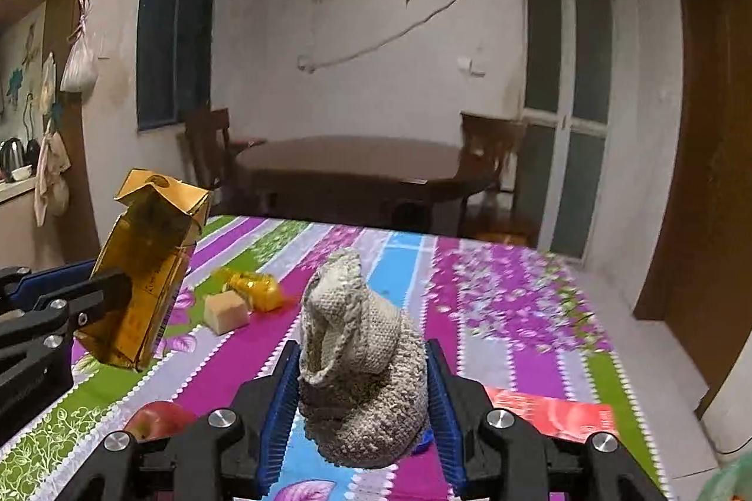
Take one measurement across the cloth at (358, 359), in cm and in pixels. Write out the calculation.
True size ≈ 3.7 cm
Endpoints: (300, 359), (424, 360)
Apparent size = sqrt((424 - 300)^2 + (360 - 359)^2) = 124 px
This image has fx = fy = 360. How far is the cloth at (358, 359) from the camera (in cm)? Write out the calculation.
Depth = focal length * true size / apparent size = 360 * 3.7 / 124 = 10.7 cm
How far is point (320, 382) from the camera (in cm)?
9.6
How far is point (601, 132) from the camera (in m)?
1.885
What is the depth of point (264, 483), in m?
0.061
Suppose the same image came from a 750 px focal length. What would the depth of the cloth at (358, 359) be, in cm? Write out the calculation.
Depth = focal length * true size / apparent size = 750 * 3.7 / 124 = 22.4 cm
